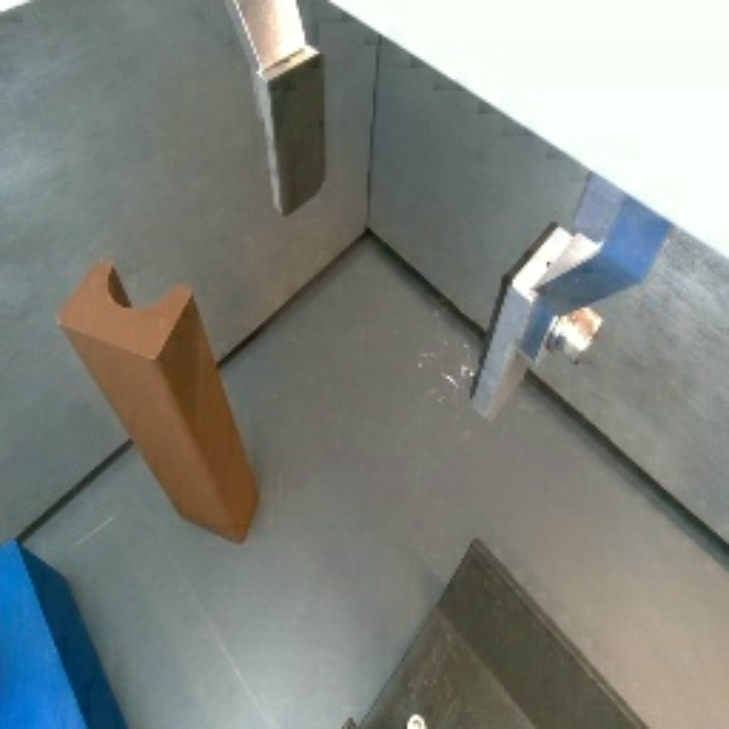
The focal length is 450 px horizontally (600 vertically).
Find the depth of the arch near <169, 394>.
7.2 inches.
Is point <701, 673> less than 20 inches from the camera?
Yes.
Estimate how far from the lens point <66, 687> is.
8.2 inches.
How far is point <66, 687> away from the arch near <169, 394>?
4.8 inches.
I'm trying to tell which is farther from the camera, point <197, 371> or point <625, 402>.
Point <625, 402>.
